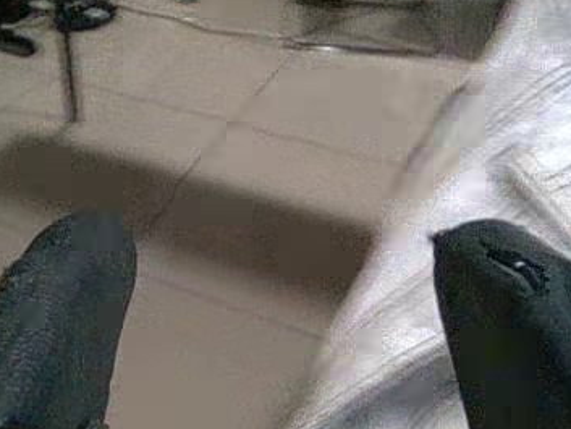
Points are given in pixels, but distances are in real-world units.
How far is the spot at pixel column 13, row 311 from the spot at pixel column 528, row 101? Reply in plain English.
That's roughly 26.2 centimeters.
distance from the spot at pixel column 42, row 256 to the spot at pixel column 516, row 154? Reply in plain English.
Close to 23.8 centimeters.
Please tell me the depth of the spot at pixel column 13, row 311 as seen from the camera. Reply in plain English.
The spot at pixel column 13, row 311 sits about 6.7 centimeters away.
